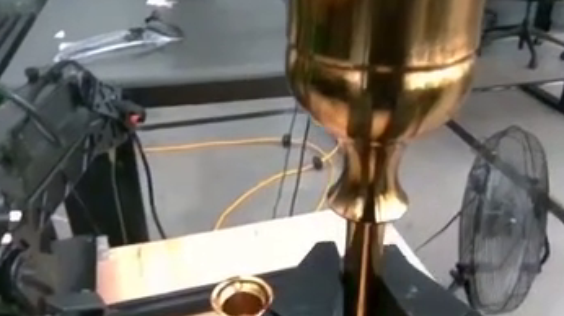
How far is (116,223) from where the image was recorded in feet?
2.535

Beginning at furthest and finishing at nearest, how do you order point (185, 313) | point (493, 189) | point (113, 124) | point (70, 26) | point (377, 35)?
point (493, 189)
point (70, 26)
point (113, 124)
point (185, 313)
point (377, 35)

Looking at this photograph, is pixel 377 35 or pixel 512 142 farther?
pixel 512 142

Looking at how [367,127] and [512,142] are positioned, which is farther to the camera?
[512,142]

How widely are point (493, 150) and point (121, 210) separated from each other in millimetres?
1129

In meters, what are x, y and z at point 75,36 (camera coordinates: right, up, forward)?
(-0.320, 0.189, 0.842)

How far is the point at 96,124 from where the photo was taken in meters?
0.561

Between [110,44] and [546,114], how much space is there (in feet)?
9.425

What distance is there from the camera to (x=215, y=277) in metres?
0.568

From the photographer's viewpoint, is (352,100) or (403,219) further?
(403,219)

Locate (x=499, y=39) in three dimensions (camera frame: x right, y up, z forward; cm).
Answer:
(164.8, 89.5, 393.2)

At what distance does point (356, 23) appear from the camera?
0.238 ft

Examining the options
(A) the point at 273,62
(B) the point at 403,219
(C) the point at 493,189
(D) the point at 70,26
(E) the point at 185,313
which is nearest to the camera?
(E) the point at 185,313

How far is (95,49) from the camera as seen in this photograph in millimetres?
743

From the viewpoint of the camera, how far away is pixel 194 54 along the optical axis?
30.81 inches

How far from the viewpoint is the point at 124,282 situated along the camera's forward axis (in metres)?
0.562

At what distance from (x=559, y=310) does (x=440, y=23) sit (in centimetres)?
190.7

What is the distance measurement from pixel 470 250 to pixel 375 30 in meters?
1.508

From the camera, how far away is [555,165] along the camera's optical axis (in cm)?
249.9

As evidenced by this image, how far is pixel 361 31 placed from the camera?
73 mm

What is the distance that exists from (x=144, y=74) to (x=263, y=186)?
162.0 cm

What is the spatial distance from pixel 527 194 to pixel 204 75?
1218mm

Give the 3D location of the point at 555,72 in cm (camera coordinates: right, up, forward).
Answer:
(182.7, 57.4, 344.6)
